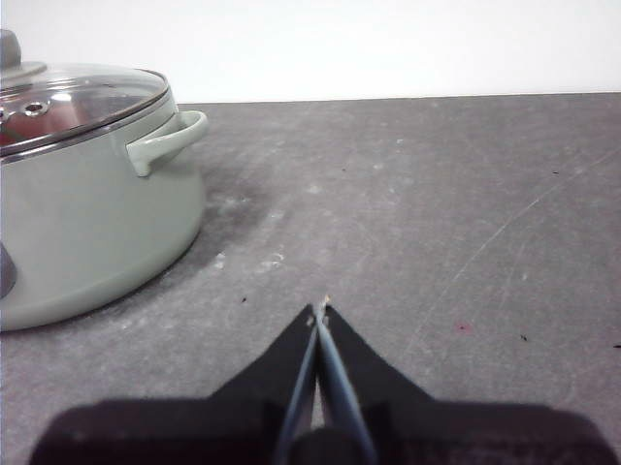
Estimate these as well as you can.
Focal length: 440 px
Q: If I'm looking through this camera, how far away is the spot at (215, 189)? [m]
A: 0.51
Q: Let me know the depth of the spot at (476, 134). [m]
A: 0.57
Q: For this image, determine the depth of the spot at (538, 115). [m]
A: 0.60
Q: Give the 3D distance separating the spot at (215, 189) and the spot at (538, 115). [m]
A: 0.44
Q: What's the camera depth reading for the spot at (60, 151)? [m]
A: 0.27
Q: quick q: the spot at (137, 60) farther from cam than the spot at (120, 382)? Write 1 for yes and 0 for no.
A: 1
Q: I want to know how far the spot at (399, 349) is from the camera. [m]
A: 0.28
